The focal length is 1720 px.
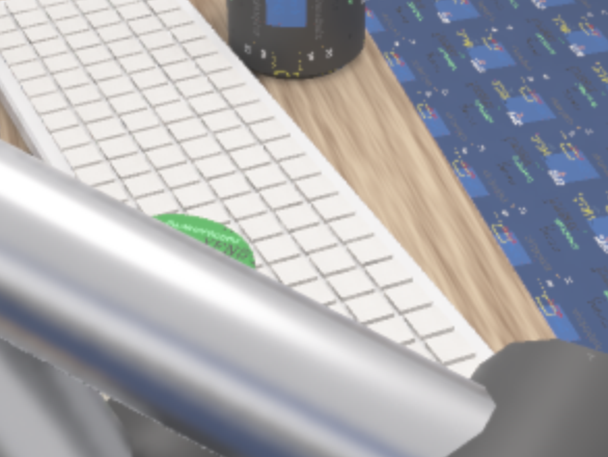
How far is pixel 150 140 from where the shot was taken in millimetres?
878

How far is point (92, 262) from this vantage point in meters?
0.395

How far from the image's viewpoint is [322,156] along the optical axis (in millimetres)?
870

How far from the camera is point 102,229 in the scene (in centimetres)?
40.0

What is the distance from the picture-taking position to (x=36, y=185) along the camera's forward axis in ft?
1.326
